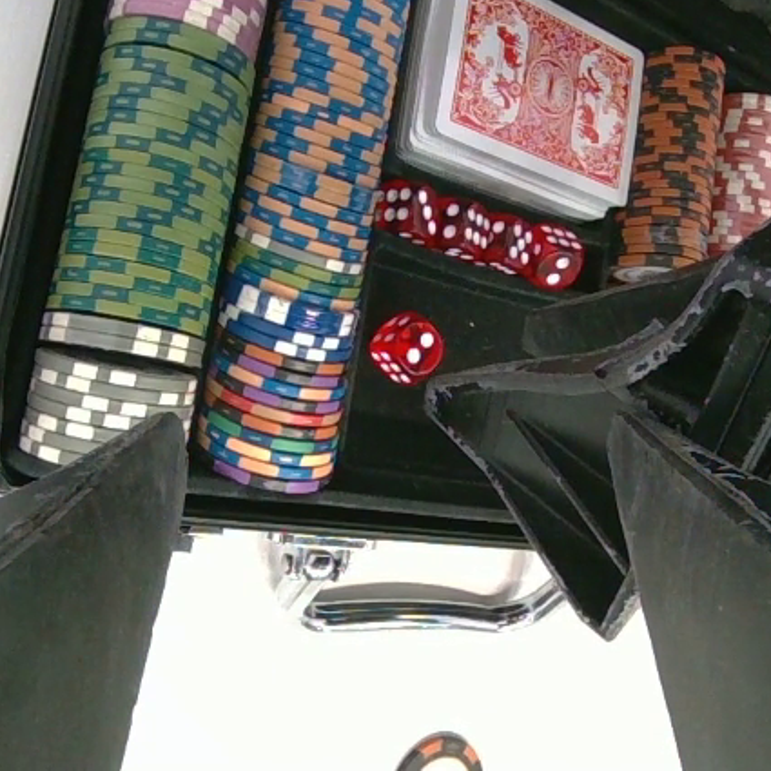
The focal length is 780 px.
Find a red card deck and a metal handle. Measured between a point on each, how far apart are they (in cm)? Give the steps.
Red card deck: pixel (523, 78), depth: about 26.9 cm
Metal handle: pixel (414, 615), depth: about 26.7 cm
Gap in the image plane: about 18.9 cm
Depth gap = 26.9 - 26.7 = 0.2 cm
Total distance = sqrt(gap in the image plane^2 + depth gap^2) = sqrt(18.9^2 + 0.2^2) = 18.9 cm
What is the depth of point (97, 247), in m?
0.18
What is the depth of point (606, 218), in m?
0.30
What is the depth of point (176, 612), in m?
0.23
